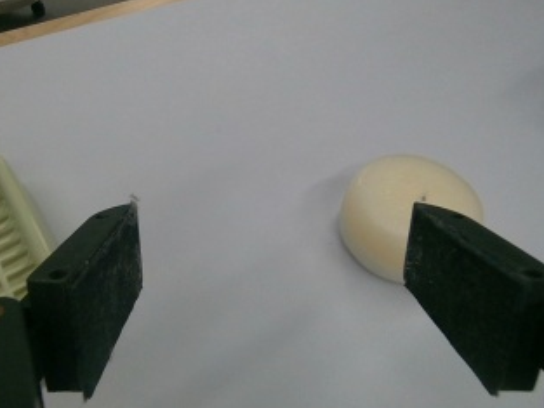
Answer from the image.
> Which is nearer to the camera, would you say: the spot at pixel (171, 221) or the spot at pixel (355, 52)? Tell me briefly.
The spot at pixel (171, 221), it seems.
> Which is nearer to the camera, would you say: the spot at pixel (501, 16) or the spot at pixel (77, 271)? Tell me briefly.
The spot at pixel (77, 271), it seems.
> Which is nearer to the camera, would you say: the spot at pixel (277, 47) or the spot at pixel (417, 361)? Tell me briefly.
The spot at pixel (417, 361), it seems.
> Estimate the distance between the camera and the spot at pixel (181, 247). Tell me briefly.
About 20.1cm.
